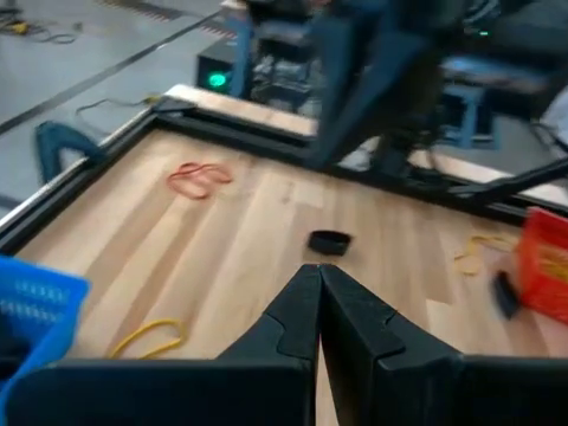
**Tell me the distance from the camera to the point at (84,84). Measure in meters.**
The range from the camera to the point at (84,84) is 2.651 m.

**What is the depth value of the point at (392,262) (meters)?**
From the viewpoint of this photo, the point at (392,262) is 0.457 m away.

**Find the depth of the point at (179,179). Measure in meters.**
The point at (179,179) appears at a camera distance of 0.503 m.

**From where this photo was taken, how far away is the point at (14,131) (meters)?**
In this image, the depth of the point at (14,131) is roughly 2.039 m.

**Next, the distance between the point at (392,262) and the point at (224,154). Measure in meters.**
The point at (224,154) lies at a distance from the point at (392,262) of about 0.287 m.

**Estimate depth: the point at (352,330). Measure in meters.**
Looking through the camera, the point at (352,330) is about 0.070 m away.

